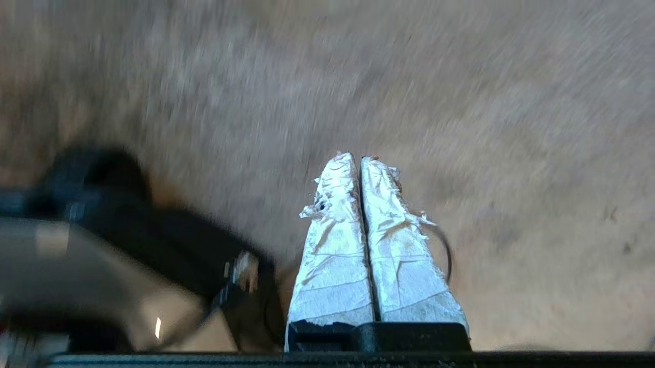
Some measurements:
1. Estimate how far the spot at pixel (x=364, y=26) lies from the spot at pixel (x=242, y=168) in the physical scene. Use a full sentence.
The distance separating the spot at pixel (x=242, y=168) and the spot at pixel (x=364, y=26) is roughly 10.7 inches.
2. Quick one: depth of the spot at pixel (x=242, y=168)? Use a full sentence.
The range from the camera to the spot at pixel (x=242, y=168) is 20.5 inches.
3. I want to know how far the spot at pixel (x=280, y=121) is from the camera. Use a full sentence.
The distance from the camera to the spot at pixel (x=280, y=121) is 19.3 inches.
